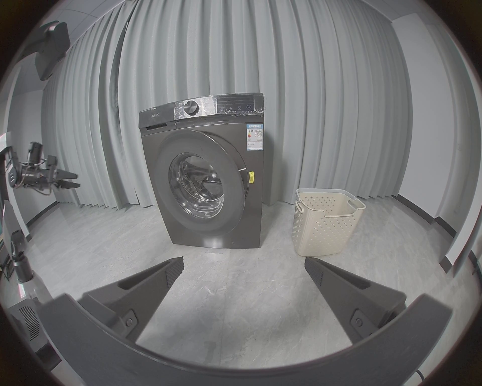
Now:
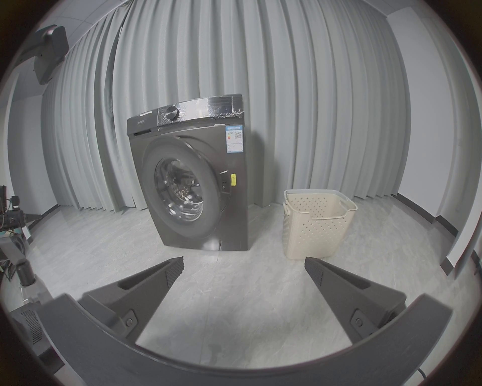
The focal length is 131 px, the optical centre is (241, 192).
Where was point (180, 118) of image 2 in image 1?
[199, 113]
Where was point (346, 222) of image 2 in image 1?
[355, 220]
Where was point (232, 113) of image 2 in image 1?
[254, 111]
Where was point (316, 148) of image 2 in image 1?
[323, 148]
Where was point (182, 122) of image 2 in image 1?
[201, 117]
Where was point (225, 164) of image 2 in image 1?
[244, 161]
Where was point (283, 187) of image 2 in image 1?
[290, 186]
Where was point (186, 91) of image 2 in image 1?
[196, 89]
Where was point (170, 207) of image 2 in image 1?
[184, 205]
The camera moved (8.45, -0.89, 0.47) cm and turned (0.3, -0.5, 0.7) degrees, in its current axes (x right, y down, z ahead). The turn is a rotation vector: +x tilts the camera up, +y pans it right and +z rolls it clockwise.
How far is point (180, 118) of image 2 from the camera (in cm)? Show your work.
Same point in image 1: (199, 113)
Lens distortion: too large to triangulate
Depth ~ 47.0 cm
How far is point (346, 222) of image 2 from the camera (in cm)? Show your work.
Same point in image 1: (355, 220)
Lens distortion: too large to triangulate
Depth ~ 55.4 cm
